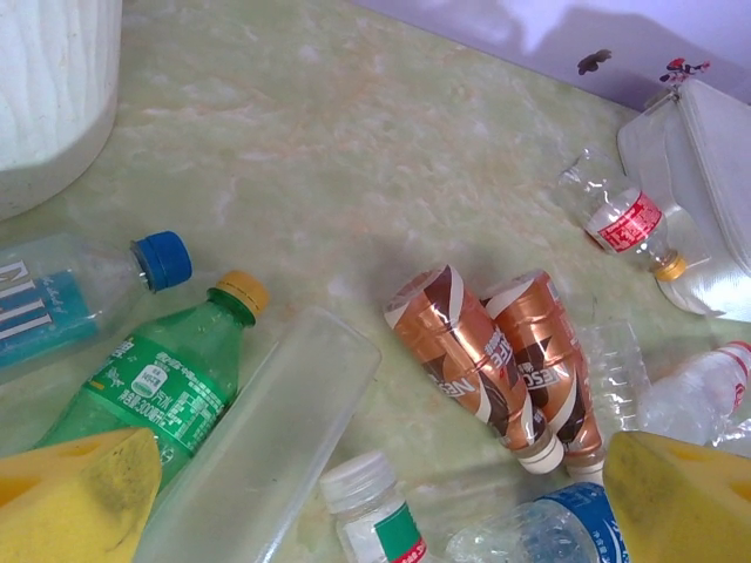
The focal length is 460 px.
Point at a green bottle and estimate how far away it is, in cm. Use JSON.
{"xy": [168, 381], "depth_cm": 20.7}
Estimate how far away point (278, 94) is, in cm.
37.4
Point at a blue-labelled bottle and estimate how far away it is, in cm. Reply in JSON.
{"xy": [68, 286], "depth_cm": 21.6}
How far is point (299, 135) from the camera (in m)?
0.367
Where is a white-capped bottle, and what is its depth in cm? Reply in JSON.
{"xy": [687, 407], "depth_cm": 37.3}
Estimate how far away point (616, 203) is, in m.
0.440
